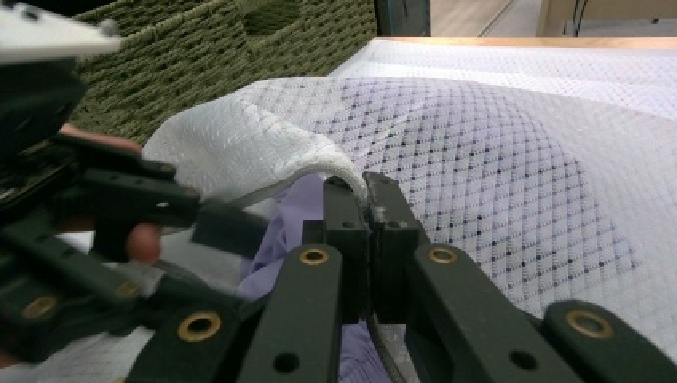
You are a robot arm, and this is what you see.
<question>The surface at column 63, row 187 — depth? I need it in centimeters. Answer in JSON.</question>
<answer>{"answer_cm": 13.6}</answer>
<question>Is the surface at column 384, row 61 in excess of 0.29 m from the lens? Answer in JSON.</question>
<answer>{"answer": true}</answer>
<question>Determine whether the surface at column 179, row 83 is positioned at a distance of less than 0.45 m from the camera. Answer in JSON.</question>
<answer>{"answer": true}</answer>
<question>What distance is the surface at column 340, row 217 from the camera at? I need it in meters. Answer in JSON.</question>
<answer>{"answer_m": 0.084}</answer>
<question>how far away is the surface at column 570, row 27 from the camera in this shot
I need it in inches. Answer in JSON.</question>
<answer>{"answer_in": 49.2}</answer>
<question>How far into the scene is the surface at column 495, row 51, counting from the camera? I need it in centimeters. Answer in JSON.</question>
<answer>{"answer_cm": 37.8}</answer>
